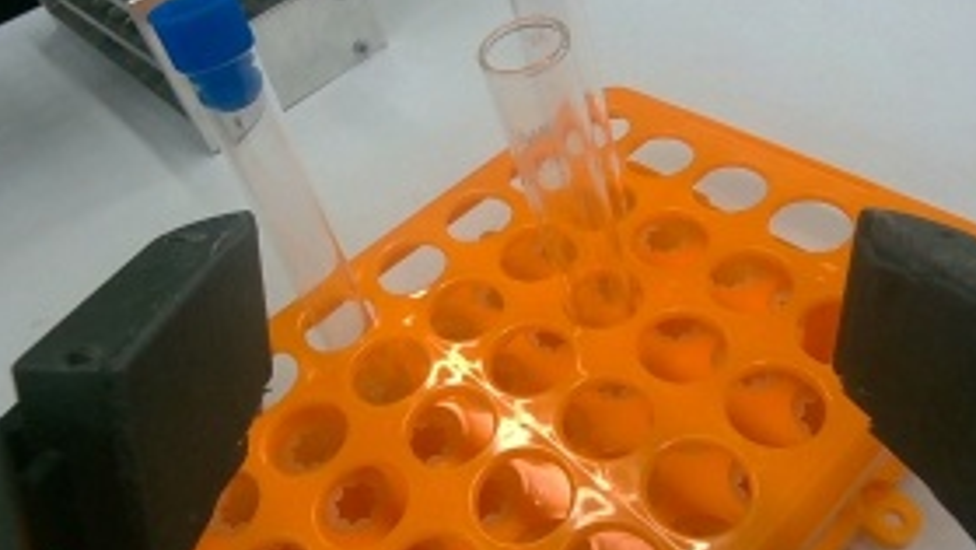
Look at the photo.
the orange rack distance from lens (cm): 14
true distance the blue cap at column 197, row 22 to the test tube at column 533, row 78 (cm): 6
